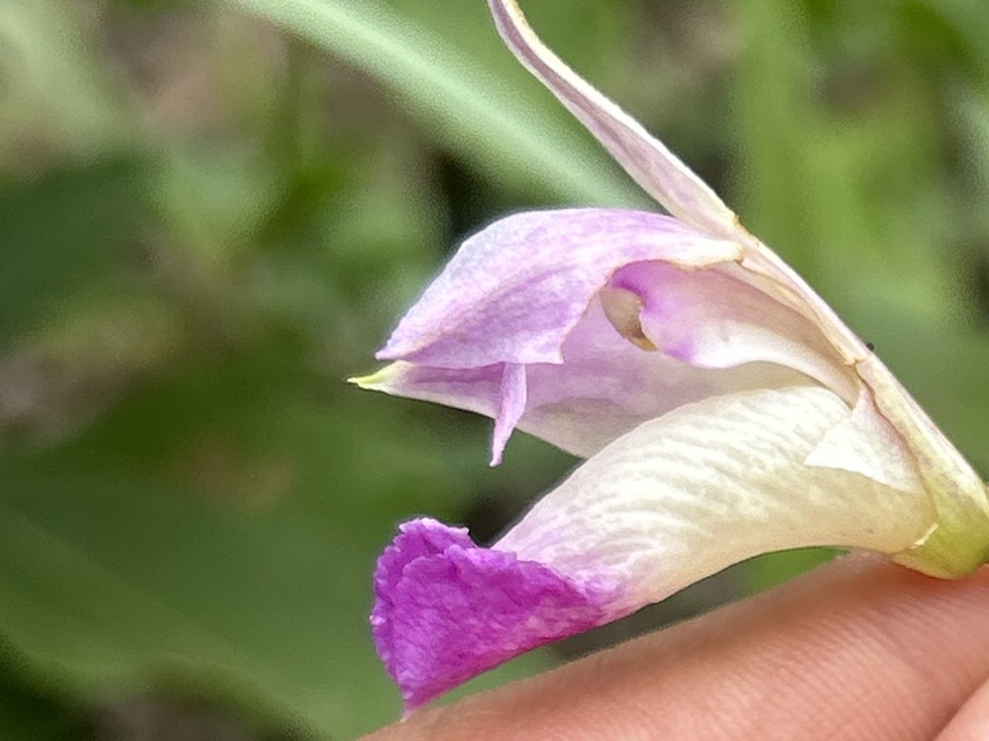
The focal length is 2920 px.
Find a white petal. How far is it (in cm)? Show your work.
Location: (715, 500)
Edges: (499, 543), (914, 471)
Span in the image = √((914 - 499)² + (543 - 471)²) = 421 px
Real span ≈ 2.2 cm
Depth = focal length × real span / span in the image = 2920 × 2.2 / 421 = 15.3 cm
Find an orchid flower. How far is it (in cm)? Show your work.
Location: (646, 410)
Edges: (364, 378), (982, 482)
Span in the image = √((982 - 364)² + (482 - 378)²) = 627 px
Real span ≈ 3.3 cm
Depth = focal length × real span / span in the image = 2920 × 3.3 / 627 = 15.4 cm
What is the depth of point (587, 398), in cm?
15.6
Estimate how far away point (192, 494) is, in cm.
22.9
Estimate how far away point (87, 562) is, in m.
0.224
